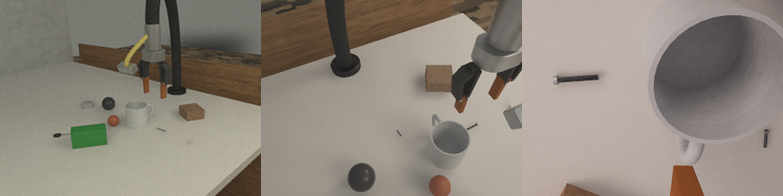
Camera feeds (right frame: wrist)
Straight-line distance, pixel (551, 162) to the bolt at (574, 78)?

approx. 10cm

Answer this for the image: pixel (751, 42) closer to the camera than pixel (530, 117)?

yep

Estimate the camera's range to the bolt at (574, 78).

approx. 23cm

What is the Euclidean distance between pixel (719, 95) and pixel (751, 42)?

approx. 4cm

Determine whether pixel (683, 11) is positioned at a distance of less than 30cm from the camera.

yep

